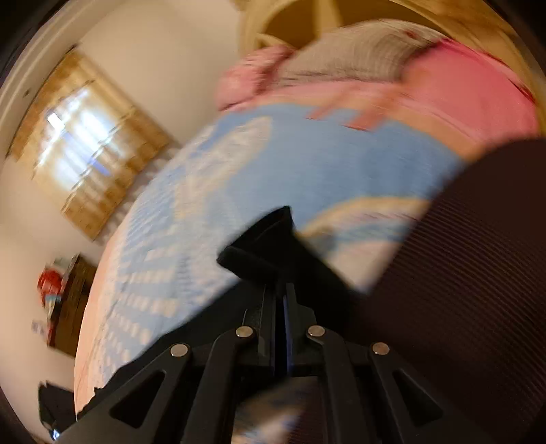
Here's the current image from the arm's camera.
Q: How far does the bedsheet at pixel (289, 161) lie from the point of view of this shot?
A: about 34.5 cm
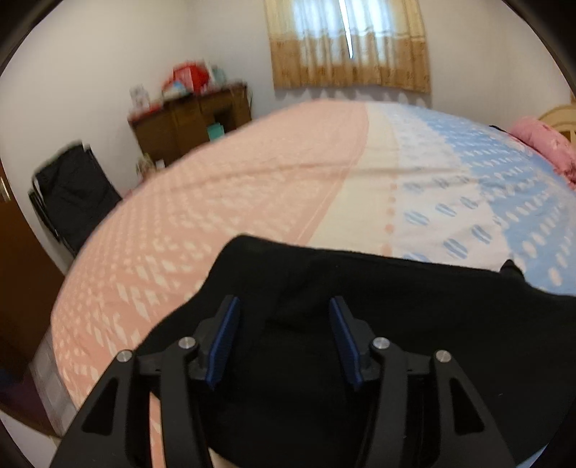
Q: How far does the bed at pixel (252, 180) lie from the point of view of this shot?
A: about 28.4 cm
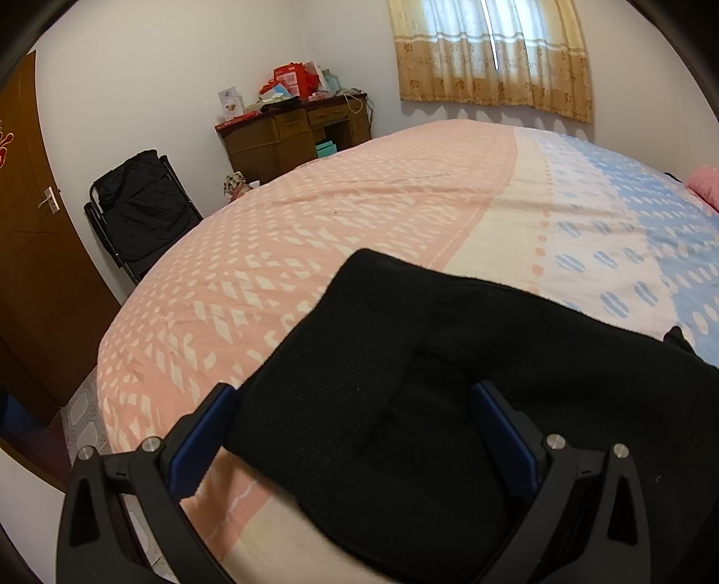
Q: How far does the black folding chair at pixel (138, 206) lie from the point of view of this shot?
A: about 110.9 cm
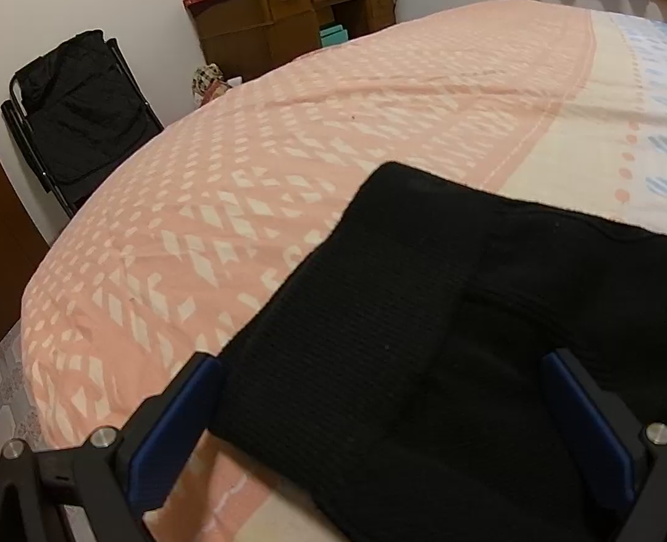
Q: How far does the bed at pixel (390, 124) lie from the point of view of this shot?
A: about 25.1 cm
